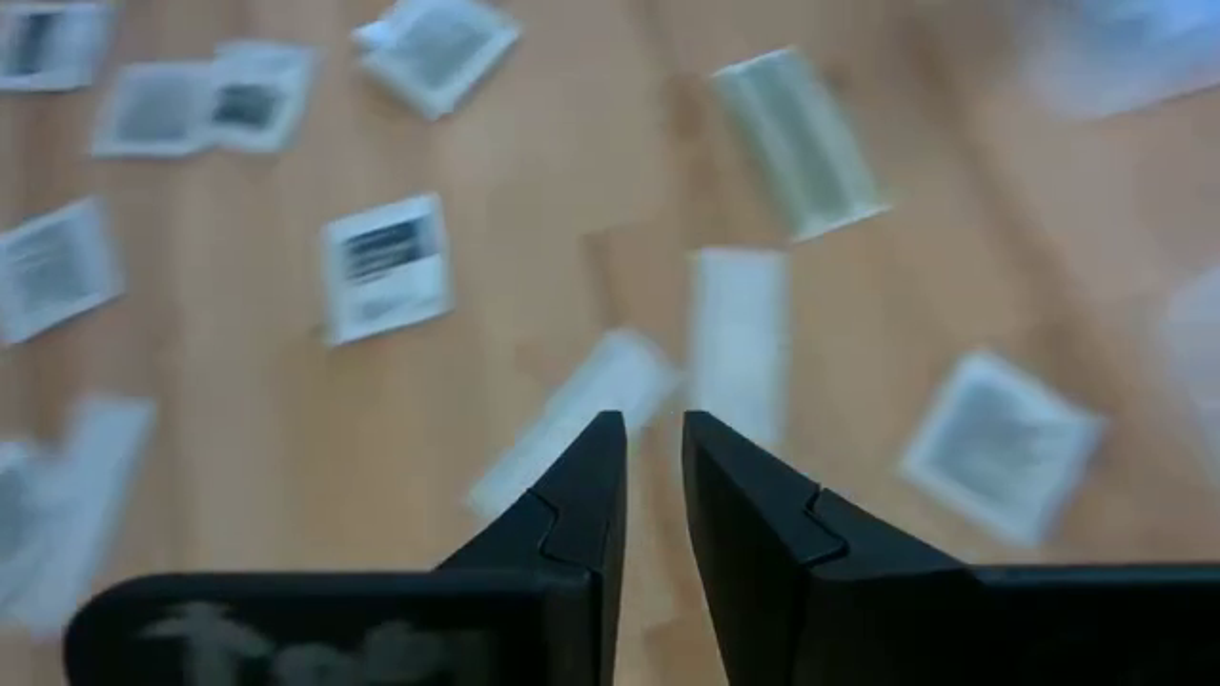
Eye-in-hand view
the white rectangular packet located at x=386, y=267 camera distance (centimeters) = 26
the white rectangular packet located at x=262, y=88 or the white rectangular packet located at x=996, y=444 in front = white rectangular packet located at x=996, y=444
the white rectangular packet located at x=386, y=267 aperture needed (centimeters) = 5
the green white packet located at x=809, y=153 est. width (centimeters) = 4
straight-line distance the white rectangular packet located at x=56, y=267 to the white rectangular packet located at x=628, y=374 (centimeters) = 26
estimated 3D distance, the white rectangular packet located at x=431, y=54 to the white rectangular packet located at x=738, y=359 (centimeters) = 20
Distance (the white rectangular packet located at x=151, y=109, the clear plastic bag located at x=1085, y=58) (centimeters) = 42
